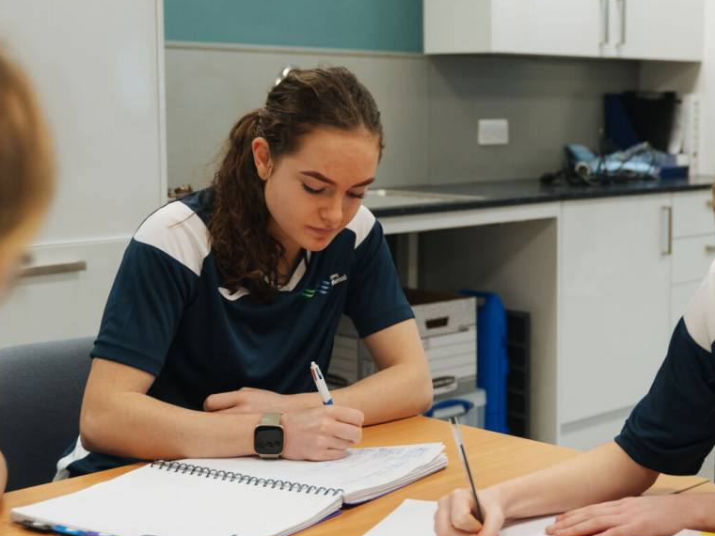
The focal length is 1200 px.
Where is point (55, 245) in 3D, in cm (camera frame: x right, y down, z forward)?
(-66, -5, 270)

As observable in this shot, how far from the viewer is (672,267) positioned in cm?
412

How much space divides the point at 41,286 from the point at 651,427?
1.64 meters

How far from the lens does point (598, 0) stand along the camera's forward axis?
166 inches

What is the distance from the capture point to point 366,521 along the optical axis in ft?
4.58

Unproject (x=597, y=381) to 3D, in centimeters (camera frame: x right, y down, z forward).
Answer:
(81, 38, 396)

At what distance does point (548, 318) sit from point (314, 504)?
250cm

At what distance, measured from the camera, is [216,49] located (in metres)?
3.57

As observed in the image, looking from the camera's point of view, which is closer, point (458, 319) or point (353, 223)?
point (353, 223)

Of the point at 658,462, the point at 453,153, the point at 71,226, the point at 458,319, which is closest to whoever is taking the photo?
the point at 658,462

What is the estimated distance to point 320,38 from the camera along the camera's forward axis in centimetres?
385

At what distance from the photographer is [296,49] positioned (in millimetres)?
3779

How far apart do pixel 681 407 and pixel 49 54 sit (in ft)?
5.70

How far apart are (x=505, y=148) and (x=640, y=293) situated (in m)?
0.80

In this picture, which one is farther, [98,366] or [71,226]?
[71,226]

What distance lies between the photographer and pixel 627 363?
4.06 m

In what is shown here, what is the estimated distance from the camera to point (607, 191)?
3.85 m

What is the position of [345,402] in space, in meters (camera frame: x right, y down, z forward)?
(-0.02, 0.20, 1.79)

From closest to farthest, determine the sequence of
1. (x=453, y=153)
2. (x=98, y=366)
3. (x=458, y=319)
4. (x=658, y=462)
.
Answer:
(x=658, y=462) → (x=98, y=366) → (x=458, y=319) → (x=453, y=153)

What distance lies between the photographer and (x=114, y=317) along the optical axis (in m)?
1.76

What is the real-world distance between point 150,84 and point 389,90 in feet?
4.41

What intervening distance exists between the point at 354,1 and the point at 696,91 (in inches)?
62.5

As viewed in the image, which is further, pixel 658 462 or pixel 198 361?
pixel 198 361
